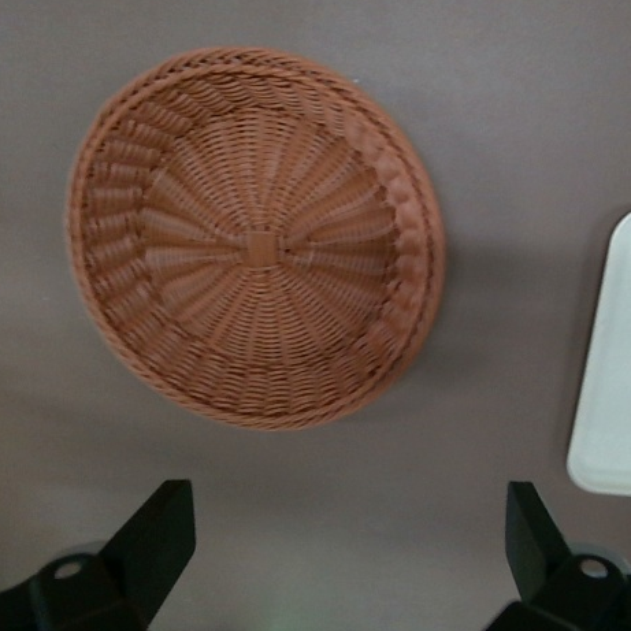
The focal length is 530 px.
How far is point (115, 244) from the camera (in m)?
0.43
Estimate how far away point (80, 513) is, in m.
0.56
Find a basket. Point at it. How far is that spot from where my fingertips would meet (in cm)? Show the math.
Where the fingertips would meet: at (354, 487), depth ≈ 16.3 cm
Basket: at (258, 241), depth ≈ 44.3 cm
Ahead = object depth - fingertip depth = 44.3 - 16.3 = 28.0 cm
Right of the fingertips ≈ -10.1 cm
Down from the fingertips ≈ -11.6 cm
Distance = √(ahead² + right² + down²) = √(28.0² + (-10.1)² + (-11.6)²) = 31.9 cm
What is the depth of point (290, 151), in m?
0.42
